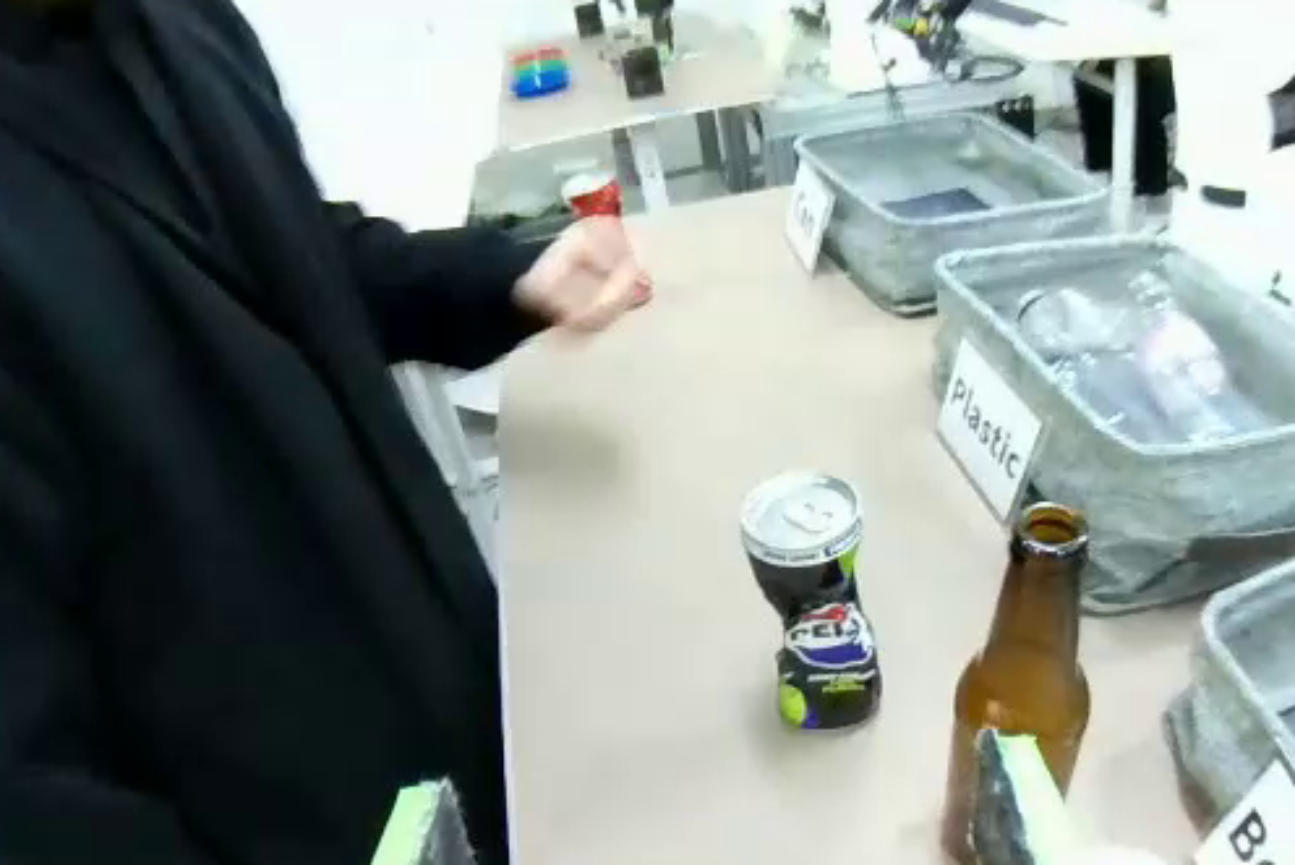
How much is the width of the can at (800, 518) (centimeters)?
About 5.1 cm.
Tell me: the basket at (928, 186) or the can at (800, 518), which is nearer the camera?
The can.
